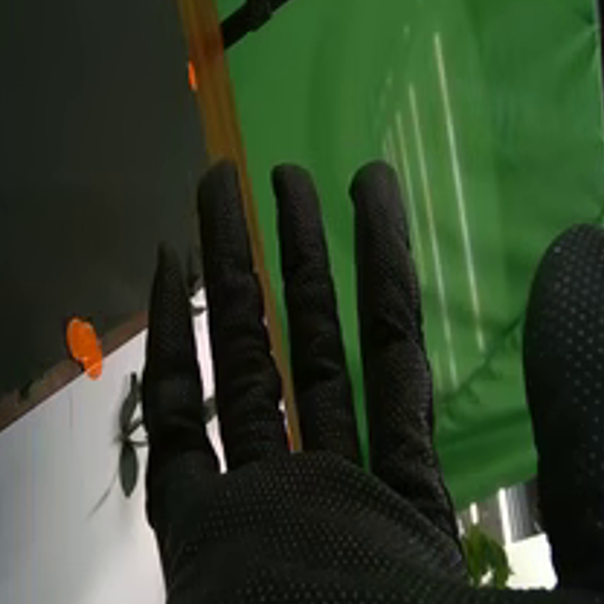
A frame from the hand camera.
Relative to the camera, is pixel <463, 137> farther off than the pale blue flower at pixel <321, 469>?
Not in the image
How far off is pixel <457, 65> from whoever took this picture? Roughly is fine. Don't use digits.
One hundred eighteen centimetres
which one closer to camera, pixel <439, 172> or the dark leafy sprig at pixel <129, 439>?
The dark leafy sprig at pixel <129, 439>
